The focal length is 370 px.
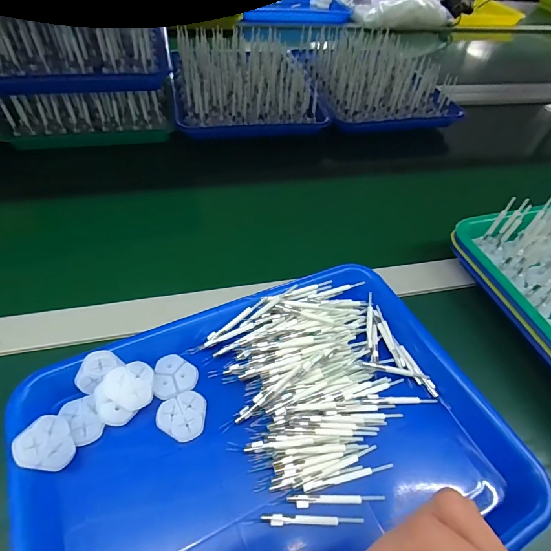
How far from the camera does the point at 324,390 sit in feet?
0.95

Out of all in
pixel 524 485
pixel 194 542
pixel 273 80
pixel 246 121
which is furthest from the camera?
pixel 273 80

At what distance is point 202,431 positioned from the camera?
0.904 ft

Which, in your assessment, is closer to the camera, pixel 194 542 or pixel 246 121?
pixel 194 542

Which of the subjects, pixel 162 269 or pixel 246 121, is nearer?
pixel 246 121

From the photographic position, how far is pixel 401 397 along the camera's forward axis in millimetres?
304

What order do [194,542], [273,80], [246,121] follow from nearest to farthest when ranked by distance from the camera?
[194,542], [246,121], [273,80]

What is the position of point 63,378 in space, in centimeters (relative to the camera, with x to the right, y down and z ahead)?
(-17.0, 8.2, 29.3)

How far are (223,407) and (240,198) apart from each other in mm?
626

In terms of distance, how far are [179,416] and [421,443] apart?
0.625 ft

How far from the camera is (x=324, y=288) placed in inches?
14.26

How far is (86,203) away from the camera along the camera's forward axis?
781mm

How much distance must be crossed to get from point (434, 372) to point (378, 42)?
674mm

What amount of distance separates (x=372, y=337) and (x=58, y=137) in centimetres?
50.2

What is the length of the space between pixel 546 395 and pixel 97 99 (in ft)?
2.06

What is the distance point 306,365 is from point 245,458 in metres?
0.08

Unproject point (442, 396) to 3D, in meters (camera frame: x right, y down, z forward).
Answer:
(0.142, 0.103, 0.313)

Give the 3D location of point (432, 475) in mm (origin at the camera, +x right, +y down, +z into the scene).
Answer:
(118, 150, 276)

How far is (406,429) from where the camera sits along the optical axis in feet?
0.96

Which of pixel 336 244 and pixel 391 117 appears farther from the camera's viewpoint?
pixel 336 244

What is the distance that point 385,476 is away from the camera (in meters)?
0.27

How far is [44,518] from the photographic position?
0.756ft

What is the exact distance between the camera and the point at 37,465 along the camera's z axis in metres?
0.24
